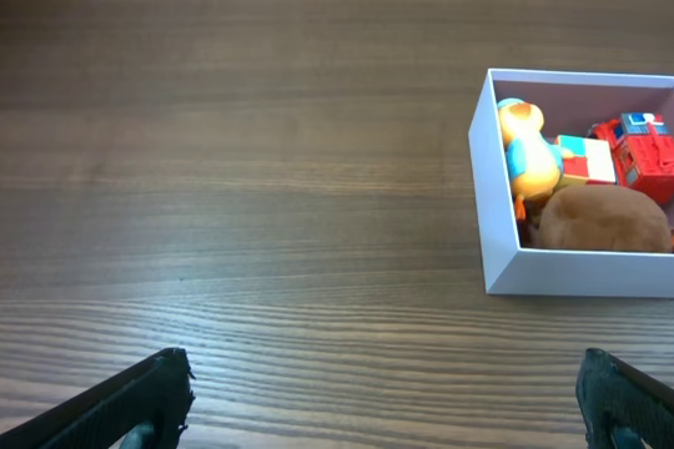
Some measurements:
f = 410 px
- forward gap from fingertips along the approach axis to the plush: 22 cm
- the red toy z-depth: 35 cm
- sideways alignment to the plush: 17 cm right
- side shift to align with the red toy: 24 cm right
